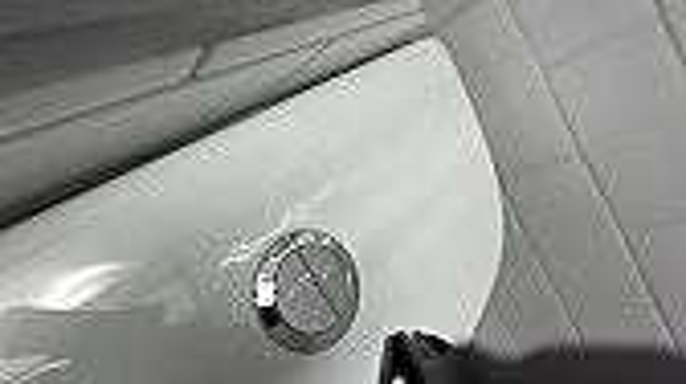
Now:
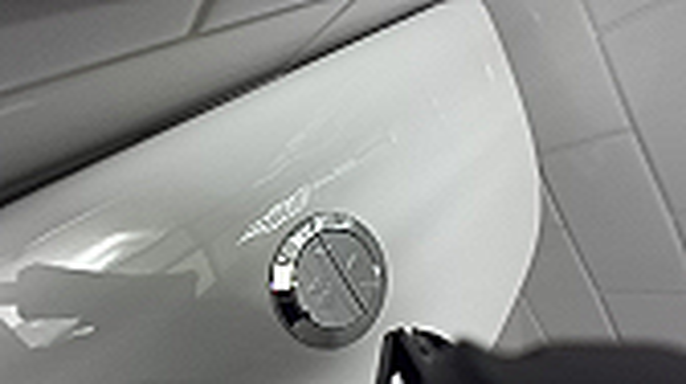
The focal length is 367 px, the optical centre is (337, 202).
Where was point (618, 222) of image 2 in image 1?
[576, 240]
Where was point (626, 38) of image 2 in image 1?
[568, 75]
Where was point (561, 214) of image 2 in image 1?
[525, 234]
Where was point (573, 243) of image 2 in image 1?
[538, 260]
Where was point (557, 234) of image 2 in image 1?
[523, 253]
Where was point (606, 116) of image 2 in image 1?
[557, 143]
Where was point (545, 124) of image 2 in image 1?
[505, 151]
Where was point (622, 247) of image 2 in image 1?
[581, 262]
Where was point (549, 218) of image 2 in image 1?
[514, 238]
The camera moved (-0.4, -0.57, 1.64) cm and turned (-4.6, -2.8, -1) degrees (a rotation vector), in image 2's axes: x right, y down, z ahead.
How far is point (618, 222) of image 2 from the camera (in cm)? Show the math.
In image 1: (576, 240)
Lens distortion: small
Without the rotation = (576, 240) rotated by (4.6, 2.8, 1) degrees = (600, 216)
Disparity in x = 600 - 618 = -18 px
Pixels from centre = 600 - 337 = 263 px
Depth = (focal length × move right - pixels from centre × move ahead) / disparity = (367 × (-0.4) - 263 × 1.64) / (-18) = (-146.8 - 431.32) / (-18) = -578.12 / (-18) = 32.1 cm
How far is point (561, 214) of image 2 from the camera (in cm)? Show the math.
In image 1: (525, 234)
Lens distortion: small
Without the rotation = (525, 234) rotated by (4.6, 2.8, 1) degrees = (547, 208)
Disparity in x = 547 - 561 = -14 px
Pixels from centre = 547 - 337 = 210 px
Depth = (focal length × move right - pixels from centre × move ahead) / disparity = (367 × (-0.4) - 210 × 1.64) / (-14) = (-146.8 - 344.4) / (-14) = -491.2 / (-14) = 35.1 cm
